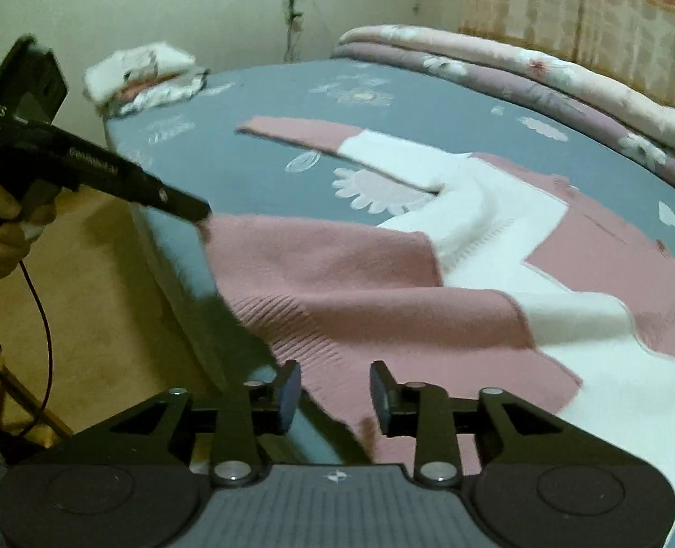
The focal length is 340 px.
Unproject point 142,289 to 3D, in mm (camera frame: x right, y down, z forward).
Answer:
(-633, 44, 1009)

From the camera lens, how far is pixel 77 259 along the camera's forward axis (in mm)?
1108

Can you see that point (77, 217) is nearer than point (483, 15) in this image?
Yes

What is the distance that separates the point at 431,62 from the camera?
1.126m

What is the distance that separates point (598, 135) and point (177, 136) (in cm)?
111.0

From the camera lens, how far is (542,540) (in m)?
0.033

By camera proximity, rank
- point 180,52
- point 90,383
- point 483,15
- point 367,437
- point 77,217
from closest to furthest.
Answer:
point 367,437 → point 90,383 → point 180,52 → point 77,217 → point 483,15

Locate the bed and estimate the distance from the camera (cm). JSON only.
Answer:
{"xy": [265, 164], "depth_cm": 47.6}

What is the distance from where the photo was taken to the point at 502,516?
4.0 centimetres

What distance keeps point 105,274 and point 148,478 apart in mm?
1278

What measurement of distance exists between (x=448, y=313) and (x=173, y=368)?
0.799m

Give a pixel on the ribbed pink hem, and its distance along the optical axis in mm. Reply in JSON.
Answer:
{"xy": [301, 341], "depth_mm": 196}

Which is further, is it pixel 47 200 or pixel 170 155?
pixel 170 155

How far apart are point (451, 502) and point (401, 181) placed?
0.426m

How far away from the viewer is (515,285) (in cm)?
27.9

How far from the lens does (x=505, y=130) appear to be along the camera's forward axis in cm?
66.3

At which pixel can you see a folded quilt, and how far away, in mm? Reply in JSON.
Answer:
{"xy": [512, 75], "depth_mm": 935}

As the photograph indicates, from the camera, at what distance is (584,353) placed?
0.224 meters

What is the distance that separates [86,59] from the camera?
111.8 centimetres

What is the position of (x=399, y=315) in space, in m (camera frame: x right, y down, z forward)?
(0.038, 0.025, 0.209)
